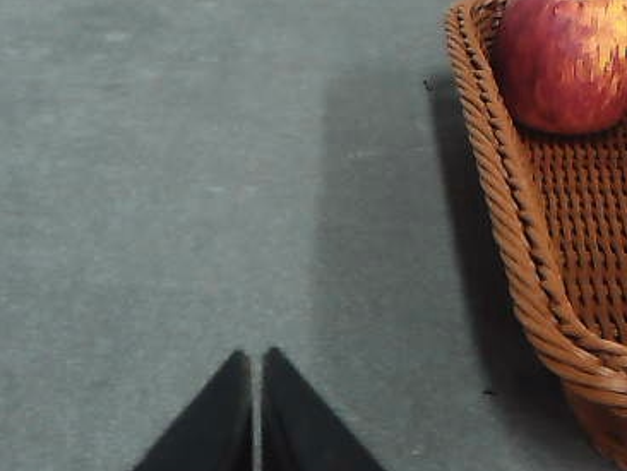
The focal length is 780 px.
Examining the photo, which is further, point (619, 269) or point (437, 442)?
point (619, 269)

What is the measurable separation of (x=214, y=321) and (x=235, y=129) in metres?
0.150

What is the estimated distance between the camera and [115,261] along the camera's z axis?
32.4 cm

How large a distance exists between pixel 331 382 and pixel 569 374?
92 millimetres

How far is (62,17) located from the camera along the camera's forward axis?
54.6cm

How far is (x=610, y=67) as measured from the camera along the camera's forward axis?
1.189 ft

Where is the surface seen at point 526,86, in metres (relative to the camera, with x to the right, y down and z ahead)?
(0.102, -0.072, 0.377)

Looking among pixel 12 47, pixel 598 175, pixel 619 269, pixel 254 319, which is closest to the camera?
pixel 254 319

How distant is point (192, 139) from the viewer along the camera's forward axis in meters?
0.407

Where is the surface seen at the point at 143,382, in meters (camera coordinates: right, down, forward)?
(-0.059, 0.051, 0.271)

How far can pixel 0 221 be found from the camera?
342 mm

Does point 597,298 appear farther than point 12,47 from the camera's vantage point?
No

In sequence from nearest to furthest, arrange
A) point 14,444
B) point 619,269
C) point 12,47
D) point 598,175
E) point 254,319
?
point 14,444 → point 254,319 → point 619,269 → point 598,175 → point 12,47

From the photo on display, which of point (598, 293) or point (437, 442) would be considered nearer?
point (437, 442)

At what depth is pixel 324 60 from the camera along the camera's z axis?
49.2 cm

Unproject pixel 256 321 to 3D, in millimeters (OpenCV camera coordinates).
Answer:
(-22, 33, 299)

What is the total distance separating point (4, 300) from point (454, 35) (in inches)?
9.43

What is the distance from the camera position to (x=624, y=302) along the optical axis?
0.995ft

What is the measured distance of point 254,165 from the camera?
15.31 inches

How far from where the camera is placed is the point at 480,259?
33.5cm

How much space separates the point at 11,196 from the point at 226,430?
0.296 m

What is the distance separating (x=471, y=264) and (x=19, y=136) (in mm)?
242

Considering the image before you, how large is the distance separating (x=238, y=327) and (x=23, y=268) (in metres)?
0.097
